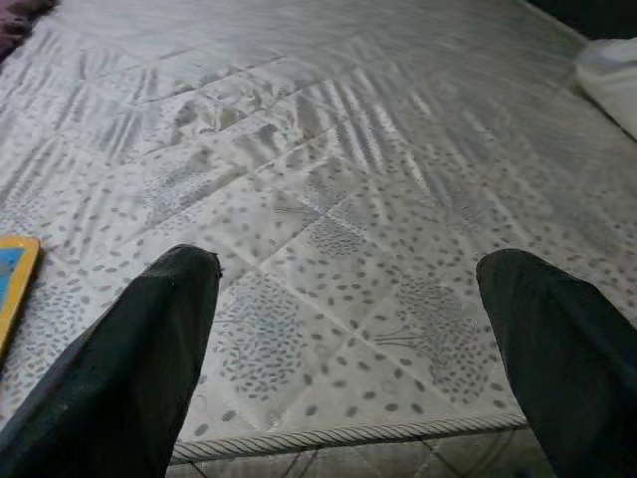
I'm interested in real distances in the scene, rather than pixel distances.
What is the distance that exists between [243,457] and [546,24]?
1.309 m

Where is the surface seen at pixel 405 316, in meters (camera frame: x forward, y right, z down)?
(0.329, 0.069, 0.065)

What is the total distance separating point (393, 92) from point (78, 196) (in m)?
0.472

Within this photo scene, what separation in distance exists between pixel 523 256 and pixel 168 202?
34.8 cm

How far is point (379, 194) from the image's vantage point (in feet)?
1.443

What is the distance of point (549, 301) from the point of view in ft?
0.242

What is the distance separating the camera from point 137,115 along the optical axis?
479 millimetres

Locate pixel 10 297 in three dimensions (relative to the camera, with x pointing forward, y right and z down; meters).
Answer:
(0.281, -0.216, 0.042)

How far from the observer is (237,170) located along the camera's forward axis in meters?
0.432

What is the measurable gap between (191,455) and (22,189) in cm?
29.1

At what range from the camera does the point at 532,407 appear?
0.081 metres

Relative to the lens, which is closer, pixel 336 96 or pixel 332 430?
pixel 332 430

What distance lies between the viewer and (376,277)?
1.160 feet

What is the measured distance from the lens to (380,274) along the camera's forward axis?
35.7 cm

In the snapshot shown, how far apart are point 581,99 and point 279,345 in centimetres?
77.7

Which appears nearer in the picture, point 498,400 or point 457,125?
point 498,400

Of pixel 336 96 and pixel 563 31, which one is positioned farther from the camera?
pixel 563 31

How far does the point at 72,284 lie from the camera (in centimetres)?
30.4

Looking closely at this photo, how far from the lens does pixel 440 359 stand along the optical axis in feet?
1.003

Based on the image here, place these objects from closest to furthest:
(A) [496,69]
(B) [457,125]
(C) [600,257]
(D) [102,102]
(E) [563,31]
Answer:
(C) [600,257] < (D) [102,102] < (B) [457,125] < (A) [496,69] < (E) [563,31]

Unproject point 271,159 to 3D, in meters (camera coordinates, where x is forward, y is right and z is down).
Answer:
(0.454, -0.055, -0.086)

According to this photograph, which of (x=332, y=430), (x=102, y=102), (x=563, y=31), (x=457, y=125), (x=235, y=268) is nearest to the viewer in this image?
(x=332, y=430)

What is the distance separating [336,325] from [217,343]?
90 mm
